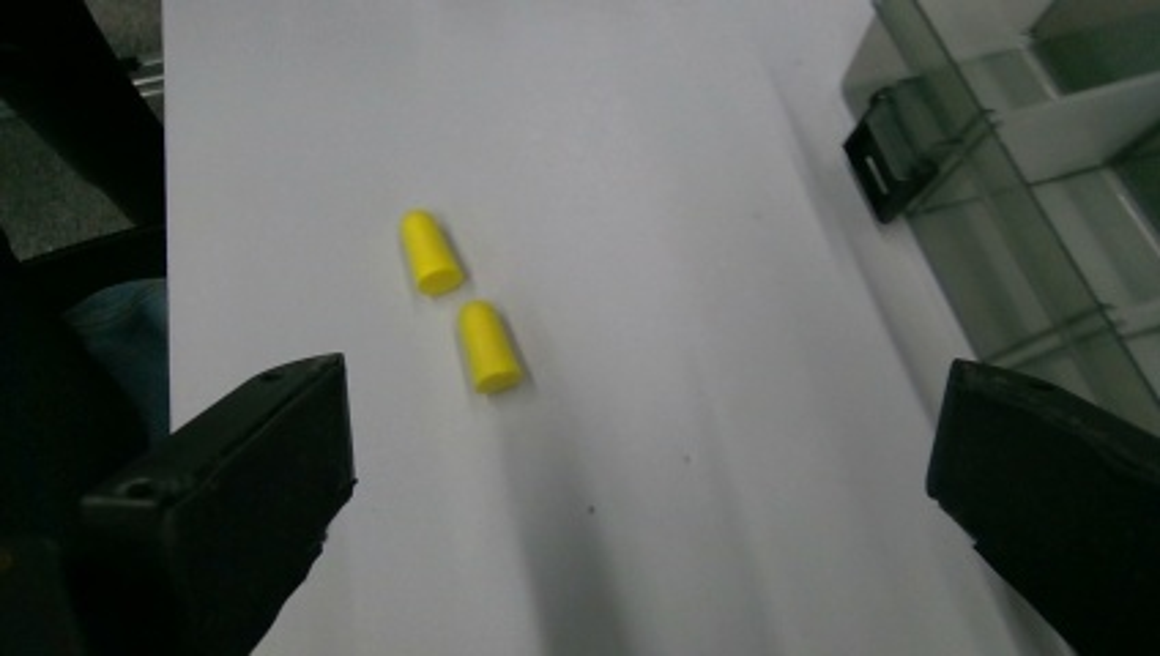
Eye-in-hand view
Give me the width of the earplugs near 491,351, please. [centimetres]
1.2 cm.
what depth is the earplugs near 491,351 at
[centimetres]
15.2 cm.
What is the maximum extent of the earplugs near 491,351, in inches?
1.0 in.
